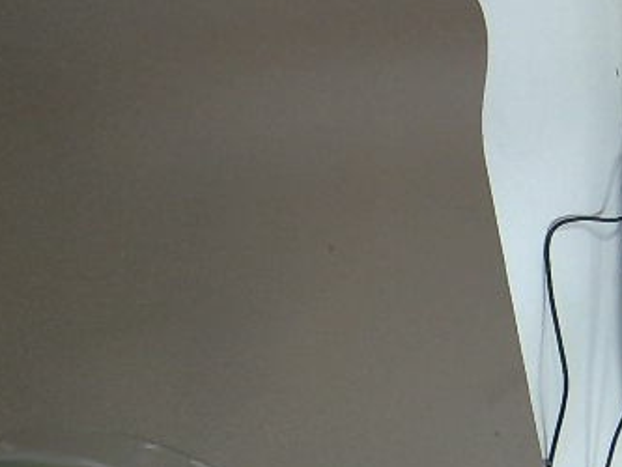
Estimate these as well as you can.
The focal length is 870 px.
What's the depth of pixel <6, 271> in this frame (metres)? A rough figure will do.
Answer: 0.21 metres.
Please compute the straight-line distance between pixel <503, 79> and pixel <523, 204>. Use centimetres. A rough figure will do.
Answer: 8 centimetres.
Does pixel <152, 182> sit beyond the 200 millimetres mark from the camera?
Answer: Yes.
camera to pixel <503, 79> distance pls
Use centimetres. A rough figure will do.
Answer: 54 centimetres.
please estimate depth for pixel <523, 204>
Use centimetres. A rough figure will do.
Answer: 55 centimetres.
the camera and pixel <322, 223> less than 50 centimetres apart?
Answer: Yes.
